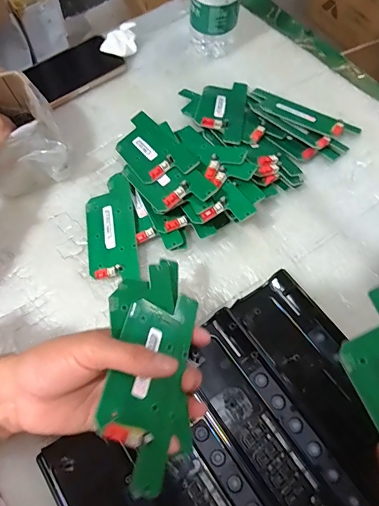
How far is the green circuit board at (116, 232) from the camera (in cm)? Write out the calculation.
Opposite edges: (116, 173), (123, 278)
True span ~ 11.1 cm
Span in pixels = sqrt((123 - 116)**2 + (278 - 173)**2) = 105 px
Focal length ~ 370 px
Distance = focal length * true span / span in pixels = 370 * 11.1 / 105 = 39.1 cm
